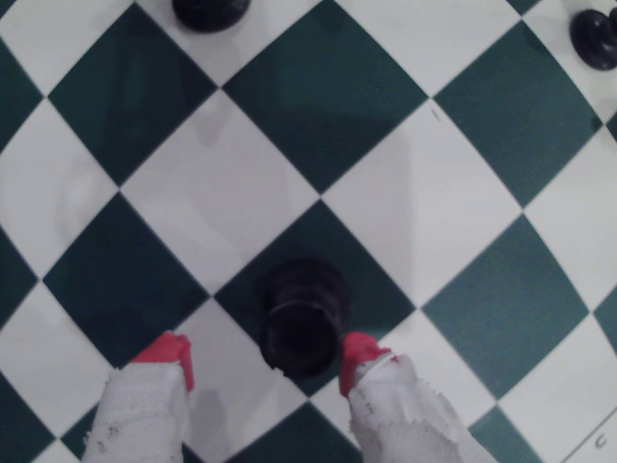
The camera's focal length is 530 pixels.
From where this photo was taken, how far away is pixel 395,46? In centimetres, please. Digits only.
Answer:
12.4
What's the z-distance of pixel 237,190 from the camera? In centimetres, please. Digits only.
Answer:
13.0
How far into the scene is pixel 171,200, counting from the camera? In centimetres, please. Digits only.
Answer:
13.1
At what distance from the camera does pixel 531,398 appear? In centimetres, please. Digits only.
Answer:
13.0
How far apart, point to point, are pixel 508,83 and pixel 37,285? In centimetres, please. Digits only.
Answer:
14.2
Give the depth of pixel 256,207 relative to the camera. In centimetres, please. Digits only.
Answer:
13.0
